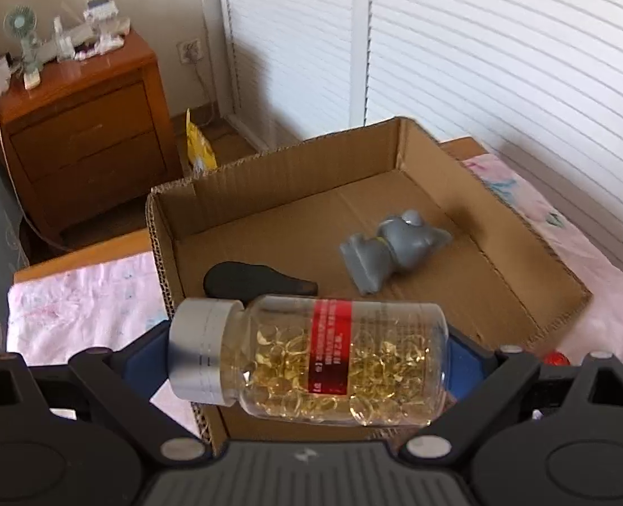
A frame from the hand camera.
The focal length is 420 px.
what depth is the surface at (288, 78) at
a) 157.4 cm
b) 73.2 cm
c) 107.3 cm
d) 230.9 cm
c
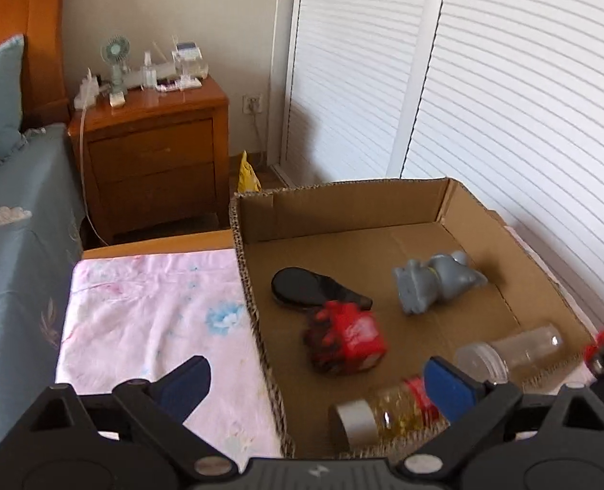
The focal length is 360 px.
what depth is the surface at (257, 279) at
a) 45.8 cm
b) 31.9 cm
b
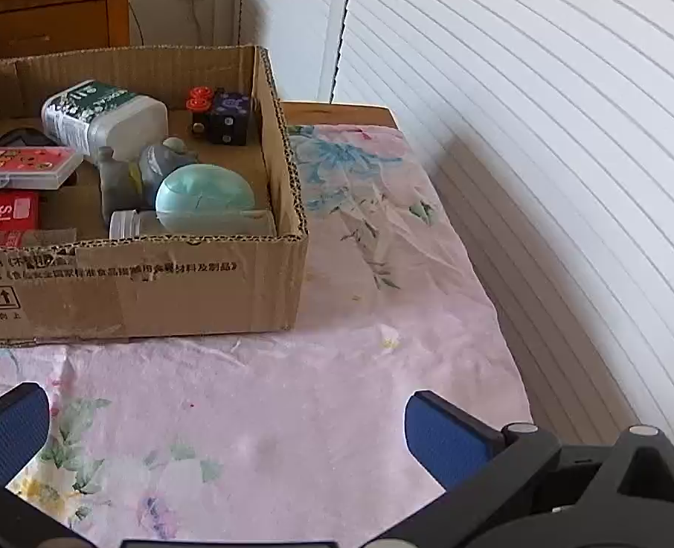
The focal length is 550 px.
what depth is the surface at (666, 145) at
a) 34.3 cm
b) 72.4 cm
a
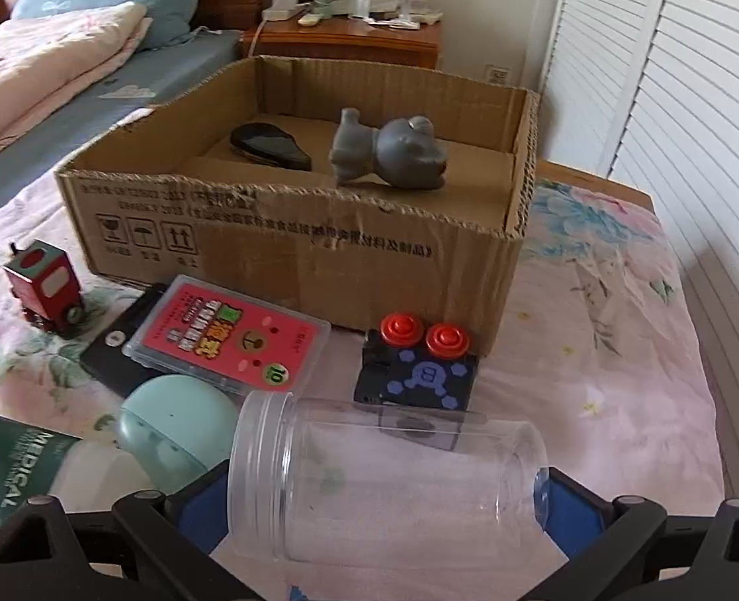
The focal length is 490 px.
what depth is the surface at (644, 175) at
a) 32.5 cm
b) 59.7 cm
b
